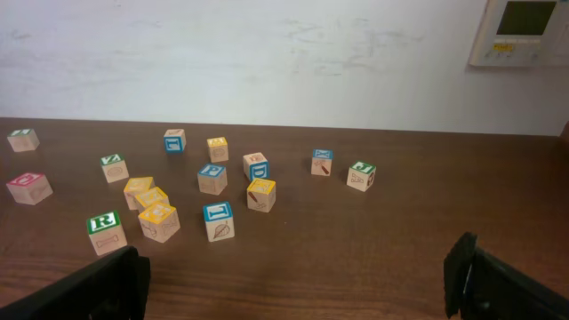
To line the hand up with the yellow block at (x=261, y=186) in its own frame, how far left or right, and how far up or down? 2.8 centimeters to the left, 11.6 centimeters down
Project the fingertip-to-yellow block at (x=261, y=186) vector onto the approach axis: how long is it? 25.4 centimeters
